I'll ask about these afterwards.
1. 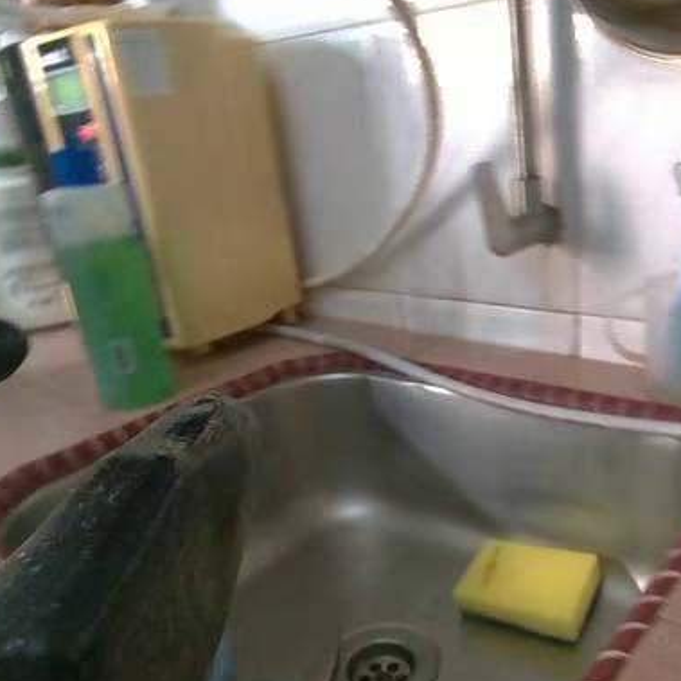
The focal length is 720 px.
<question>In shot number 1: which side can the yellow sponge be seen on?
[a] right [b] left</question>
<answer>[a] right</answer>
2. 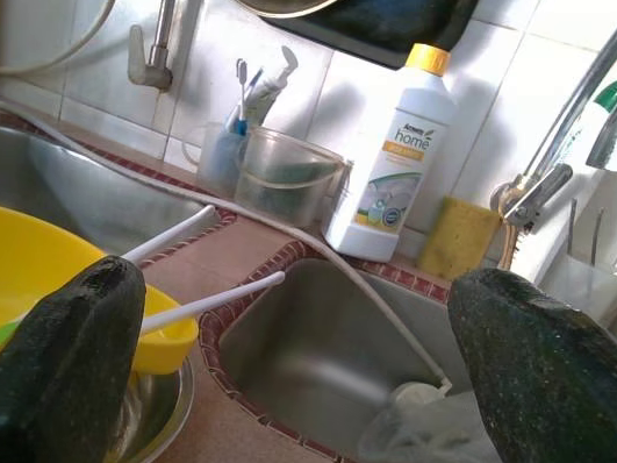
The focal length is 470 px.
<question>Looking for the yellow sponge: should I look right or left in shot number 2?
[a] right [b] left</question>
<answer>[a] right</answer>
